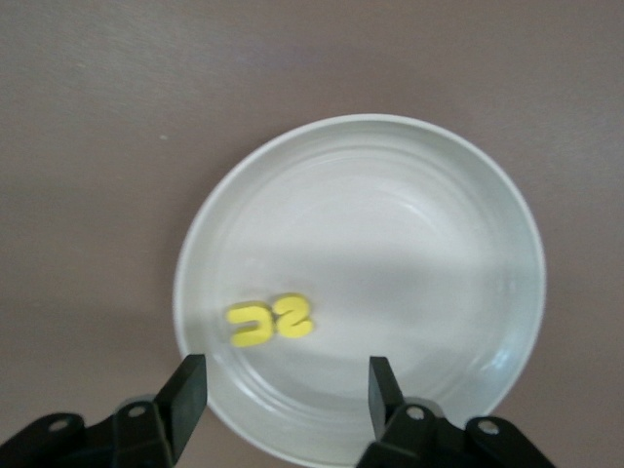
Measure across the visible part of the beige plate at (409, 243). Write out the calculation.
Physical span ≈ 19.7 cm
Opposite edges: (180, 352), (533, 219)
Span in the image = √((533 - 180)² + (352 - 219)²) = 377 px
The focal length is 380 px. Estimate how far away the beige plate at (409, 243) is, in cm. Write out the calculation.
Distance from the camera = focal length · physical span / span in the image = 380 · 19.7 / 377 = 19.9 cm
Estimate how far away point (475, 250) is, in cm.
21.9
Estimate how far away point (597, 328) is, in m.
0.245
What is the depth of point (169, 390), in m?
0.124
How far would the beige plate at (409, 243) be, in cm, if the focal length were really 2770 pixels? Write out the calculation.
Distance from the camera = focal length · physical span / span in the image = 2770 · 19.7 / 377 = 144.7 cm
